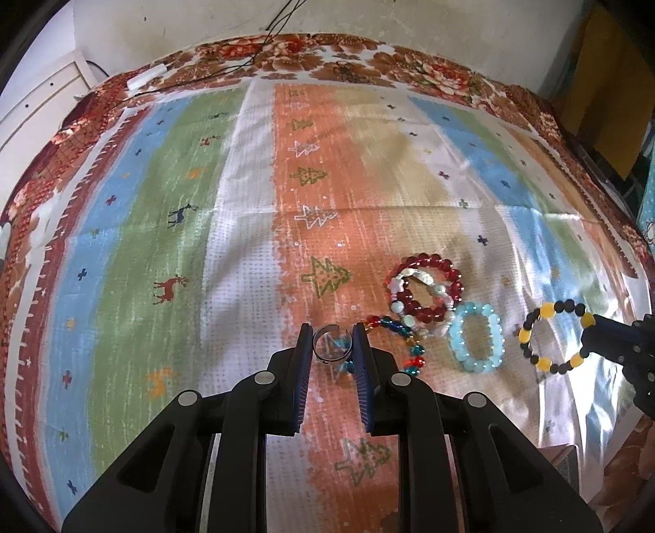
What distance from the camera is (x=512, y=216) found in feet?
0.96

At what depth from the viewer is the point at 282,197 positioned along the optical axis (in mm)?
258

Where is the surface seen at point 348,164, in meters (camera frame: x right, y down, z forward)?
(0.022, -0.135, 0.300)

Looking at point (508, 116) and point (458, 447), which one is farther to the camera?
point (508, 116)

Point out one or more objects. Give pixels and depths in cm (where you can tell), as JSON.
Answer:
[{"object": "pale blue bracelet", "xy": [475, 343]}, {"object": "striped cloth", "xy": [246, 254], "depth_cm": 21.3}, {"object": "silver open-band ring", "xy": [330, 345]}]

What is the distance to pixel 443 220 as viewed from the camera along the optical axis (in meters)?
0.27

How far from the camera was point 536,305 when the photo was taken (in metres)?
0.22

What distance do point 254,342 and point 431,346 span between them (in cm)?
14.1

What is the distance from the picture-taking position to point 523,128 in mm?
618

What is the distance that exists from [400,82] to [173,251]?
712 millimetres

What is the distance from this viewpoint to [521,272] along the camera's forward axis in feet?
0.80

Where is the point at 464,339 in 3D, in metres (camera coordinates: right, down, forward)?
(0.119, 0.061, 0.197)

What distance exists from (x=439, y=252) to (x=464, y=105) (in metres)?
0.65

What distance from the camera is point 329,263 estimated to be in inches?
8.74

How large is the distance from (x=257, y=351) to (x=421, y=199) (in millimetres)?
242

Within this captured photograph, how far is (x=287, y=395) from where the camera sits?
7.5 cm

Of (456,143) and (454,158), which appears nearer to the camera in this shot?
(454,158)

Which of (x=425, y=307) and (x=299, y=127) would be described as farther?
(x=299, y=127)
